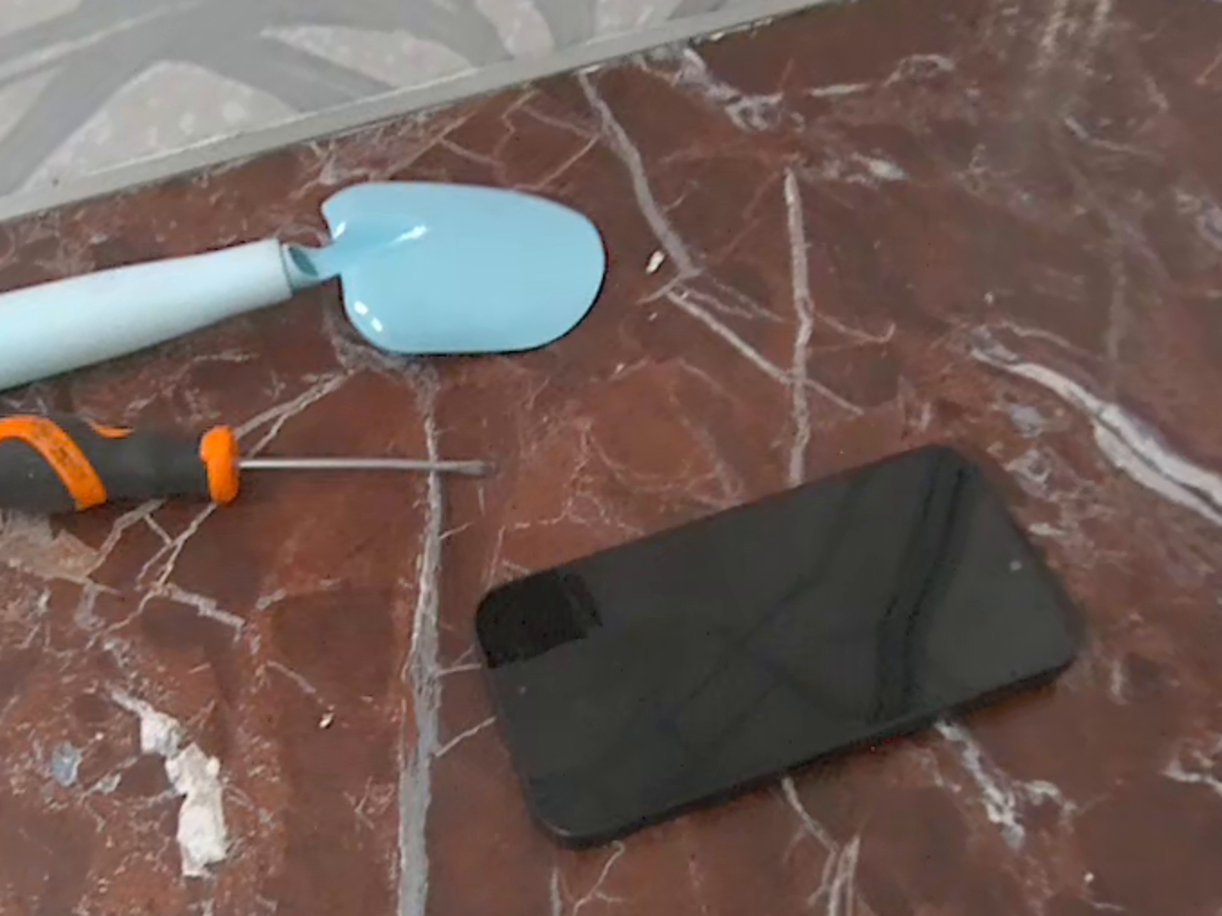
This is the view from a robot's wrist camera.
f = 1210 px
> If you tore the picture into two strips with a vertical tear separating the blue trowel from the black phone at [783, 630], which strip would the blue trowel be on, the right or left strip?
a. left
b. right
a
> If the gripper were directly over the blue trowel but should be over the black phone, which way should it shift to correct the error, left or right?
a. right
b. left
a
